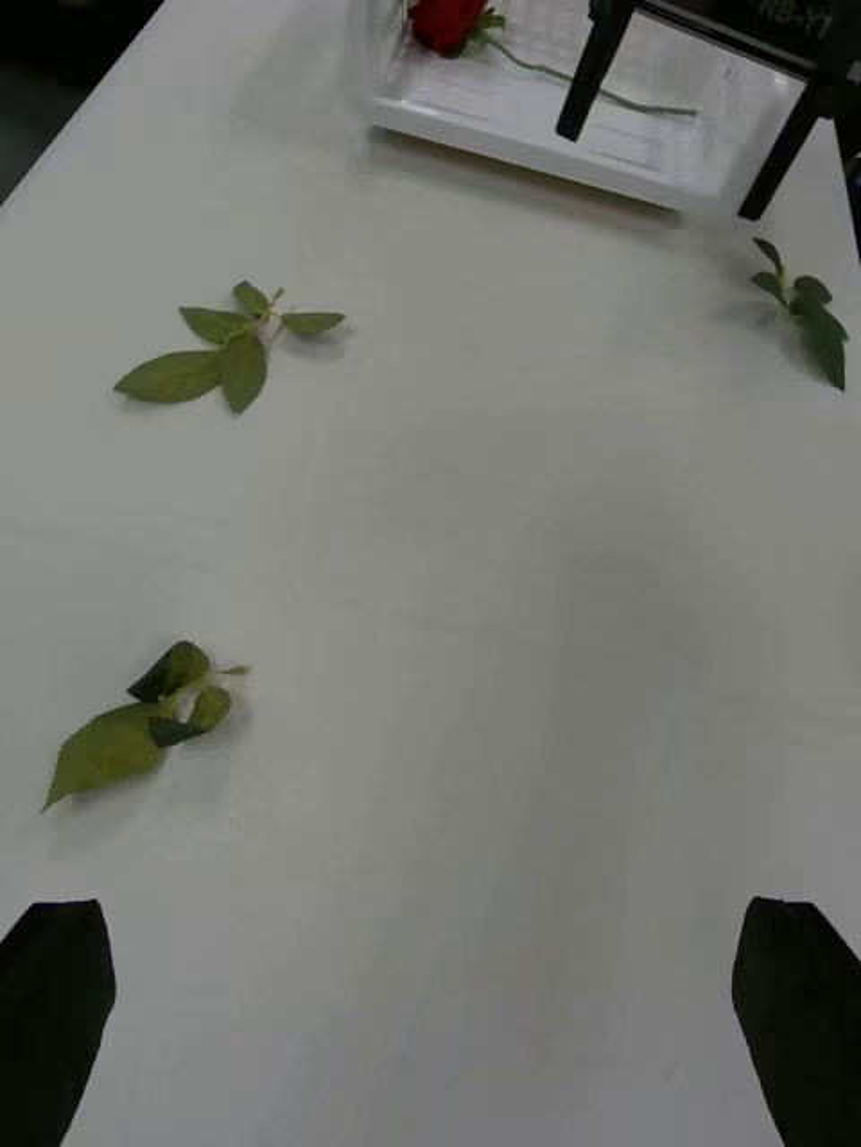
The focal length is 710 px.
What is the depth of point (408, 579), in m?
0.438
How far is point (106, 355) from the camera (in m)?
0.481
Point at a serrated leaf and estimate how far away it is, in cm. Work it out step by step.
Pixel: (180, 377)
Endpoints: (124, 377), (219, 377)
Size in the image = 219 - 124 = 95 px
Physical size ≈ 6.2 cm
Distance = focal length × physical size / size in the image = 710 × 6.2 / 95 = 46.3 cm
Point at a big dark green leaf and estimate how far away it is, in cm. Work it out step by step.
Pixel: (183, 664)
Endpoints: (144, 702), (200, 648)
Size in the image = √((200 - 144)² + (702 - 648)²) = 78 px
Physical size ≈ 4.0 cm
Distance = focal length × physical size / size in the image = 710 × 4.0 / 78 = 36.4 cm
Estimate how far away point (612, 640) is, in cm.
44.2
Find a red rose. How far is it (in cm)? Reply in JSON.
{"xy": [438, 25], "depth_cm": 69.2}
